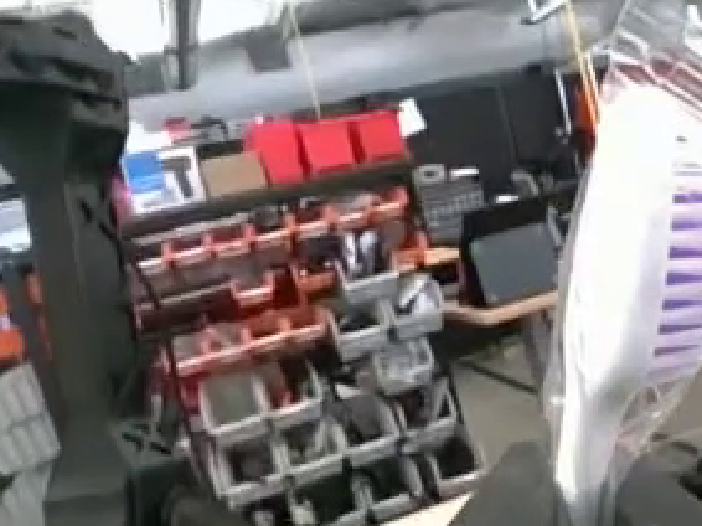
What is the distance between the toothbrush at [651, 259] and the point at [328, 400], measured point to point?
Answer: Looks like 207.2 cm.
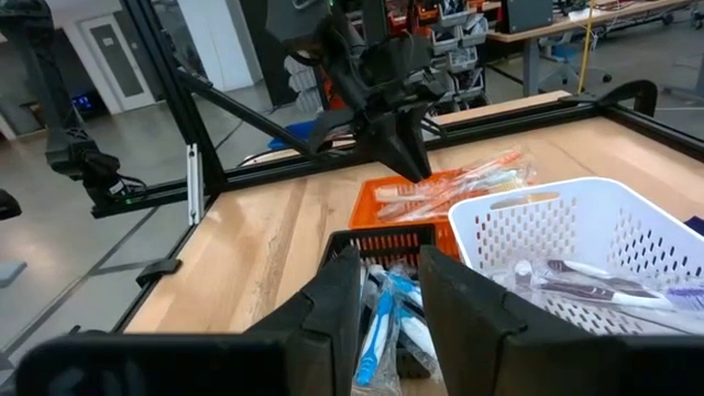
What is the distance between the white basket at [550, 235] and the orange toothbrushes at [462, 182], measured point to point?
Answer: Looks like 11.1 cm.
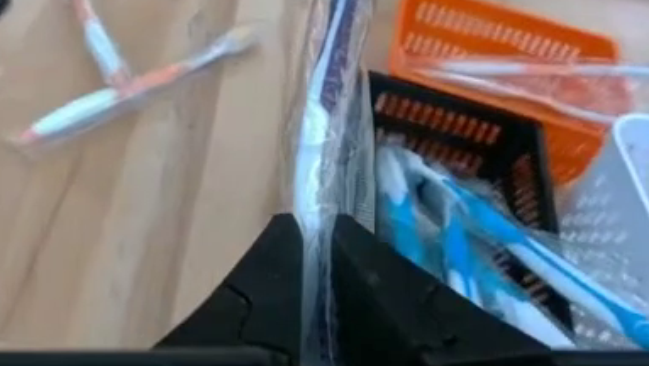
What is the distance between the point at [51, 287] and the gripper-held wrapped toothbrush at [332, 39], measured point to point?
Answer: Looks like 19.8 cm.
